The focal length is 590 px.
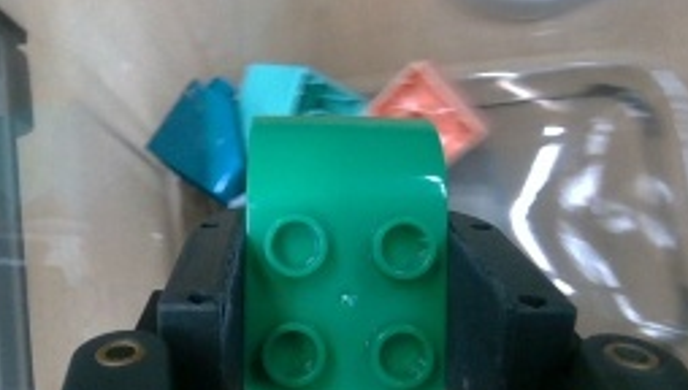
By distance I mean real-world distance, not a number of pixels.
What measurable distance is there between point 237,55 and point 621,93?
150 mm

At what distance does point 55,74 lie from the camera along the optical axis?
227 mm

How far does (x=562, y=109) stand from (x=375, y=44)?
7.6 centimetres

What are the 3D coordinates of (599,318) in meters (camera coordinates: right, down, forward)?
(0.094, 0.046, 0.226)

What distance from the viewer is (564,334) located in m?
0.076

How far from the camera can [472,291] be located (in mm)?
88

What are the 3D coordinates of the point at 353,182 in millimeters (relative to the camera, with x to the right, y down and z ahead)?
(1, -2, 103)

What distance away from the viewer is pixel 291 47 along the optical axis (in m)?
0.236

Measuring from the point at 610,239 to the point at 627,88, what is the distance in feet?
0.197

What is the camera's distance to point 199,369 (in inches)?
2.91

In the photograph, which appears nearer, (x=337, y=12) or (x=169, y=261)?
(x=169, y=261)

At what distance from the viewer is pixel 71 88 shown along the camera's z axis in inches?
8.92

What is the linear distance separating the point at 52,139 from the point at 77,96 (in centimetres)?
2.0

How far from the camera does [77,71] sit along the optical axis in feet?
0.747

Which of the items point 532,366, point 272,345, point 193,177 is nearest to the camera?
point 532,366

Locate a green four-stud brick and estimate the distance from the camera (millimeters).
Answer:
(348, 277), 101 millimeters

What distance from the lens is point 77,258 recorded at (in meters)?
0.215

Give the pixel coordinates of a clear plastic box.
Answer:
[643,123]

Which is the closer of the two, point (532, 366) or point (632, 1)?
point (532, 366)
